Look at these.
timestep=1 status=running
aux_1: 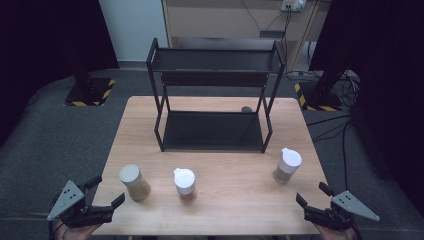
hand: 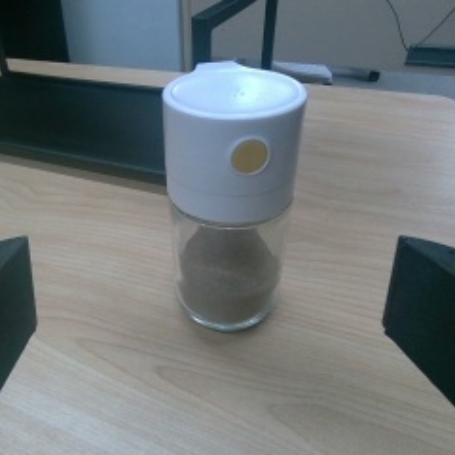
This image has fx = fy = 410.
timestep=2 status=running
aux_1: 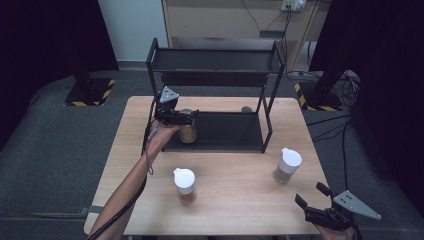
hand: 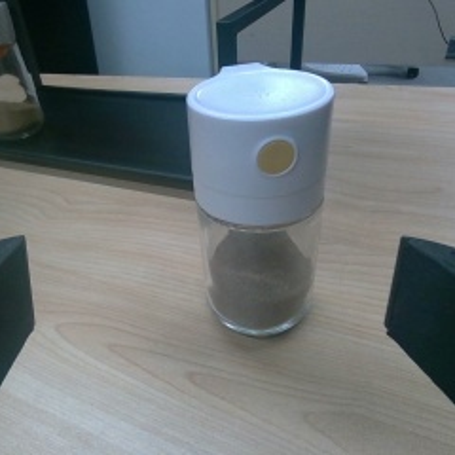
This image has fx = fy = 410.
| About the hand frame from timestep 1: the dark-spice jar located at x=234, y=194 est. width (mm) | 62 |
